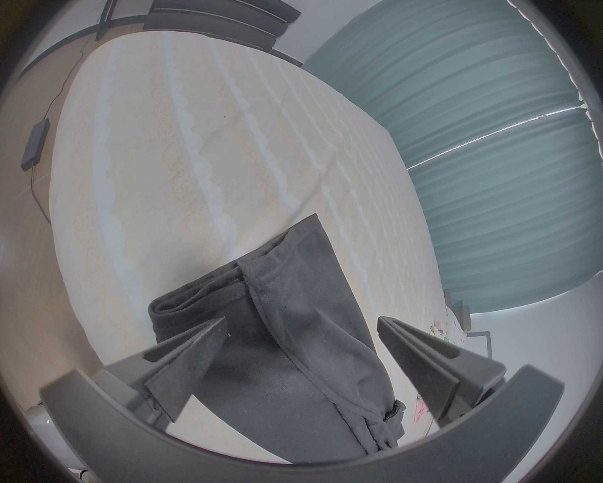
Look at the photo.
**Question:** need distance the surface at [274, 355] to the surface at [350, 343]
Use cm. Format: JSON
**Answer:** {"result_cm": 9.8}

**Question:** need distance the surface at [236, 375] to the surface at [228, 304]
Use cm. Format: JSON
**Answer:** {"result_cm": 5.5}

**Question:** need distance the surface at [360, 238] to the surface at [152, 203]
Use cm. Format: JSON
**Answer:** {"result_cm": 26.2}

**Question:** whether the surface at [236, 375] is farther from the viewer than the surface at [350, 343]
Format: JSON
**Answer:** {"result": false}

